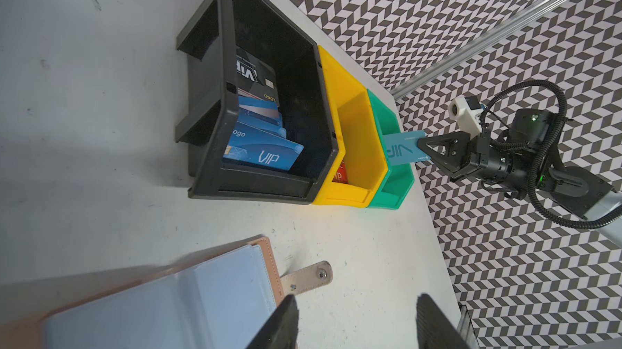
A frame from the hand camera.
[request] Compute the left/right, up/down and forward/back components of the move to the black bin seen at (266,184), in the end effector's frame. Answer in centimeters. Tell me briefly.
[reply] It's 7cm left, 2cm down and 12cm forward in the gripper's frame.
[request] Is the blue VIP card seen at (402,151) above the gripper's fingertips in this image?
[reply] Yes.
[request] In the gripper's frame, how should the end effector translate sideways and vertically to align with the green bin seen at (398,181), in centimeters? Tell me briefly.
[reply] It's 10cm right and 15cm down.
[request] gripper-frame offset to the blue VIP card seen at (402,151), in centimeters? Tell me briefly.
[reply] It's 10cm right, 8cm down and 32cm forward in the gripper's frame.
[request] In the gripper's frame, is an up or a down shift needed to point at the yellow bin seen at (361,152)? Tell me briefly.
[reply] Shift down.
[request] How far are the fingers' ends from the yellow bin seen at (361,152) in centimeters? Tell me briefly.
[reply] Around 29cm, I'd say.
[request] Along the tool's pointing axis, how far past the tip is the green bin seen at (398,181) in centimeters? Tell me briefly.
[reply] About 34cm.
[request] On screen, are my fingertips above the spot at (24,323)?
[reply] Yes.
